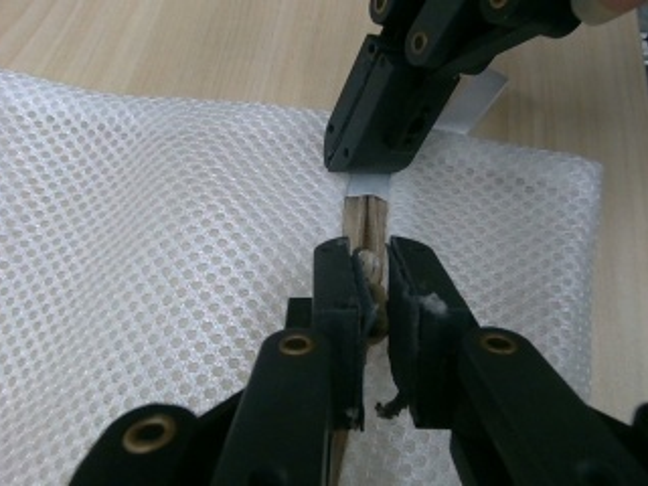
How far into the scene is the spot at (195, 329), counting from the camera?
12.7 cm.
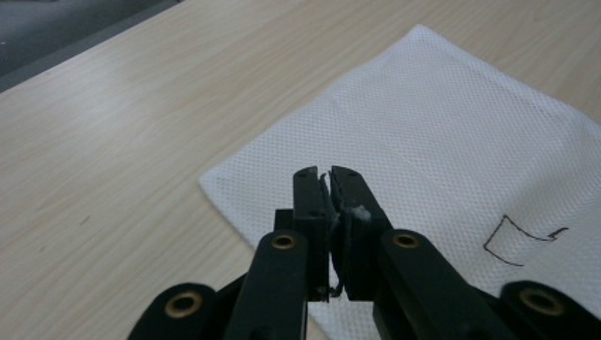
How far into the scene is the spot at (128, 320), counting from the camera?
20.3 cm.
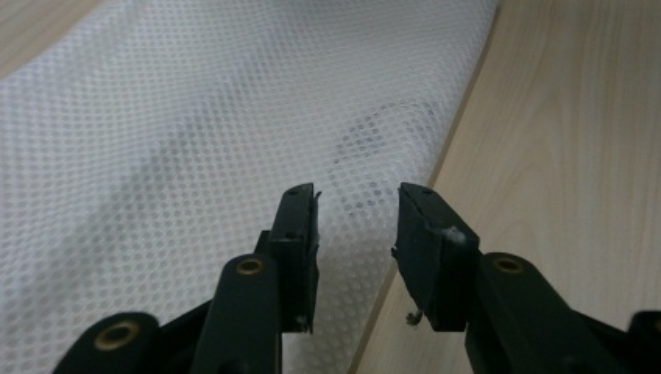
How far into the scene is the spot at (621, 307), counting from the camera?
12.7 cm.
